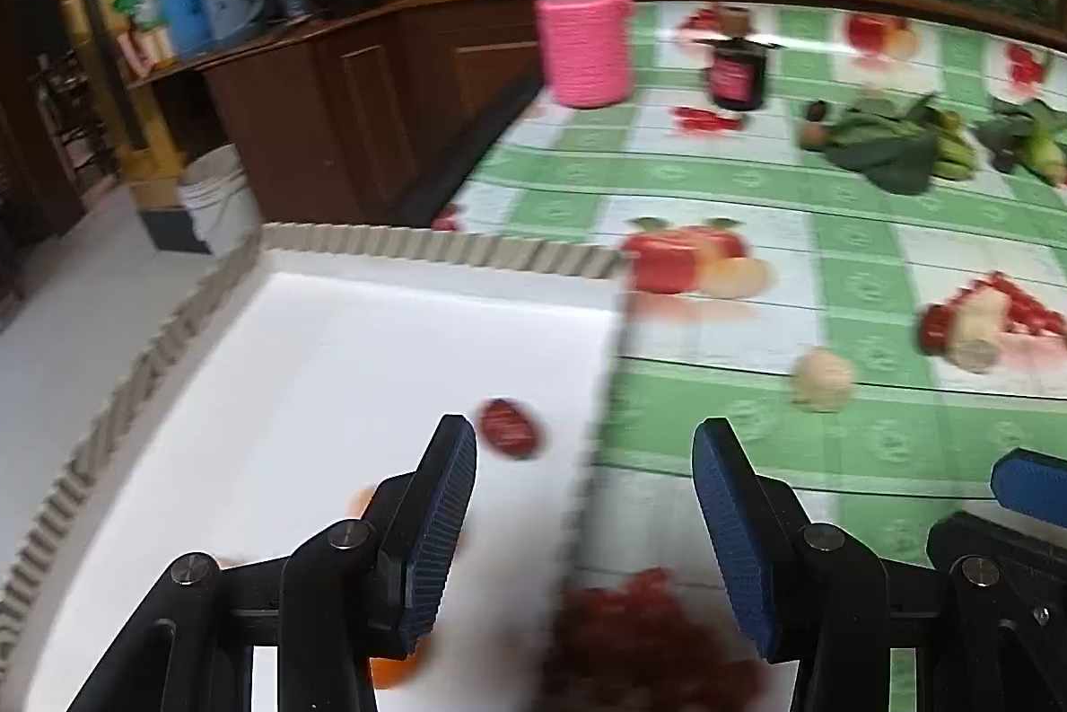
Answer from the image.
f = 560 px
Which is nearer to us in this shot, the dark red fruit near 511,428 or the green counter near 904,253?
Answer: the dark red fruit
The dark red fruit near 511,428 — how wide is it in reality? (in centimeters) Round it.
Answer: around 3 cm
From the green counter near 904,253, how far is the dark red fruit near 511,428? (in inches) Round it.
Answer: around 10 in
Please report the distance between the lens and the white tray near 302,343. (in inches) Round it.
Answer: around 10 in
